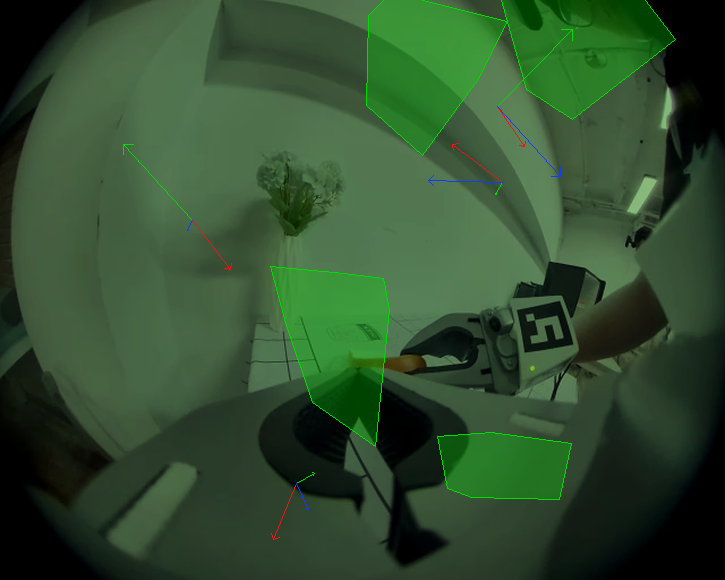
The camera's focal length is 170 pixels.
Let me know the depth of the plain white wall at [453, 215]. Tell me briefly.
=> Close to 60.2 centimetres.
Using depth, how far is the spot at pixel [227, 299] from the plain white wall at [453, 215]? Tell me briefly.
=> 80.0 centimetres or so.
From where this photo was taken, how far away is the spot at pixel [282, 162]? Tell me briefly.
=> Around 20.7 centimetres.
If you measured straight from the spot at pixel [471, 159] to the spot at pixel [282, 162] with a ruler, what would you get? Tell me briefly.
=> About 79.0 centimetres, straight-line.
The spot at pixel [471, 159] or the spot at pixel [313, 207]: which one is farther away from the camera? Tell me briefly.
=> The spot at pixel [471, 159] sits farther back.
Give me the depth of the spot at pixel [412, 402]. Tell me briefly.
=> Its depth is about 6.5 centimetres.
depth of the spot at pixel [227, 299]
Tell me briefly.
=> I'd say 34.6 centimetres.
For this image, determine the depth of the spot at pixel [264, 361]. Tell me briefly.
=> It's about 25.5 centimetres away.
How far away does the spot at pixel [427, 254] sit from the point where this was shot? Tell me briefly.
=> About 59.3 centimetres.
